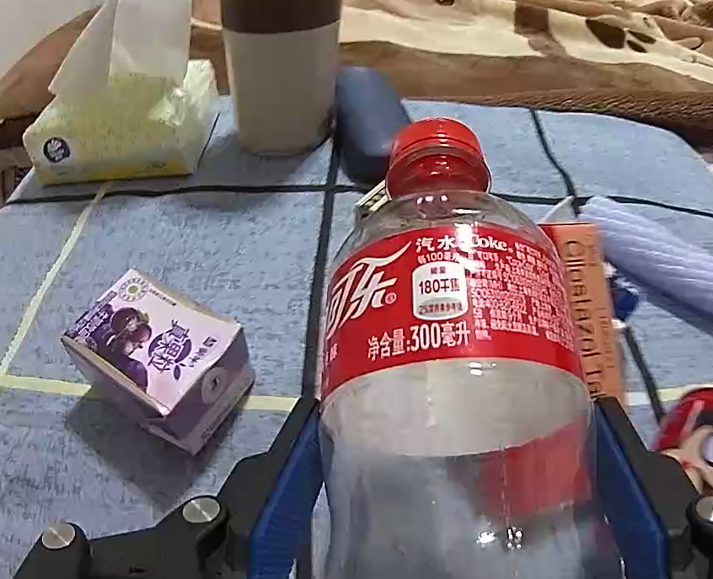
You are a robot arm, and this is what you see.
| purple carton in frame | yes |
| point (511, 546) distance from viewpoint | 7cm |
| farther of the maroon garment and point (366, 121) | not in the image |
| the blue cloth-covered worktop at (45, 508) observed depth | 18cm |
